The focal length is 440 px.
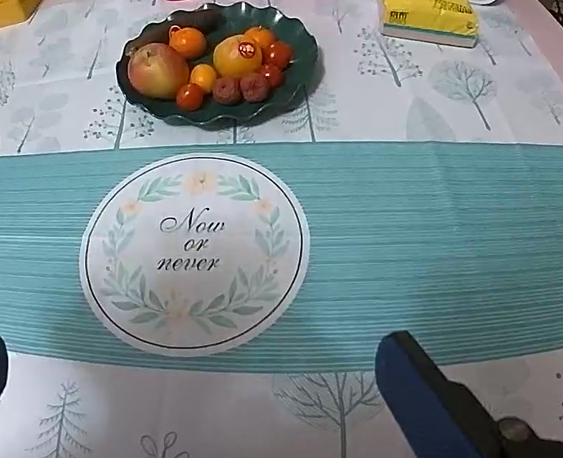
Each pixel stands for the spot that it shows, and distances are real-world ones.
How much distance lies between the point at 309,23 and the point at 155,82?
26.0 cm

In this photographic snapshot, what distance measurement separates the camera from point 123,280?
359mm

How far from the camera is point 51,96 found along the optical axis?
1.628ft

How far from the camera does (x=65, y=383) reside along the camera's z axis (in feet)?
1.00

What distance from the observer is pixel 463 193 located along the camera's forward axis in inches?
16.18

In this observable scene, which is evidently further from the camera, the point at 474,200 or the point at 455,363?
the point at 474,200

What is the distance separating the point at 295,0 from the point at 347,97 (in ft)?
0.79

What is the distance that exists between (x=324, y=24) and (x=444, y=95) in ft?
0.66

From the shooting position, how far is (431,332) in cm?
33.8

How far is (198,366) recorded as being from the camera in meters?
0.32

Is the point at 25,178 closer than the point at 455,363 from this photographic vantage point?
No

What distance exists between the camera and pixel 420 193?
16.19 inches

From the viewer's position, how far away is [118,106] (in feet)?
1.57

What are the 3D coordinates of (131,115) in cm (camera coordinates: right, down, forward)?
(-17.0, -13.1, 47.0)

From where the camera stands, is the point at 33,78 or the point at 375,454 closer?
the point at 375,454

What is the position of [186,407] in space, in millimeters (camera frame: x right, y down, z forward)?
(-66, 135, 304)

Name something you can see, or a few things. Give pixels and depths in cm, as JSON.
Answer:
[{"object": "red-yellow apple", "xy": [158, 70], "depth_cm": 42.9}, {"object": "sticker", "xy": [246, 49], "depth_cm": 44.8}, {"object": "yellow tissue pack", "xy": [426, 10], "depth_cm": 51.0}, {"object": "dark green scalloped plate", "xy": [300, 70], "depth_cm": 48.4}]

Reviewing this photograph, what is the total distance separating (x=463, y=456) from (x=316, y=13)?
0.62 m
